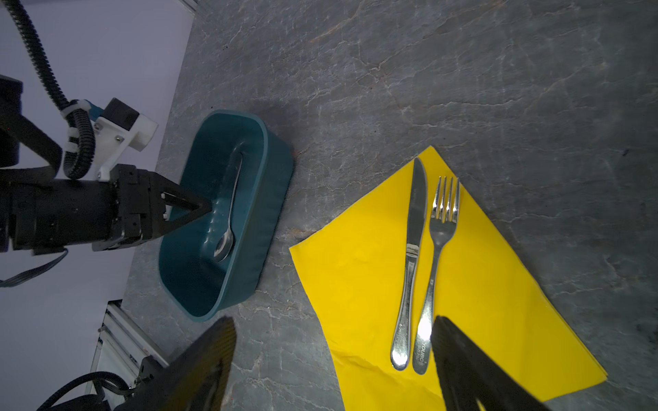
Operator: Which horizontal direction does the oval plastic tray near [271, 213] take toward the metal knife near [416, 206] in this image, right or left?
(A) left
(B) right
Robot: B
Operator: If the thin square paper napkin near [355, 277] is your reference, is the oval plastic tray near [271, 213] up or down in this image?
(A) down
(B) up
Robot: B
Operator: Toward the thin square paper napkin near [355, 277], does the metal knife near [416, 206] need to move up or down in the image?
(A) down
(B) up
Robot: A
Operator: which way do i move the gripper sideways to get away from the thin square paper napkin near [355, 277]?
(A) left
(B) right
Robot: A
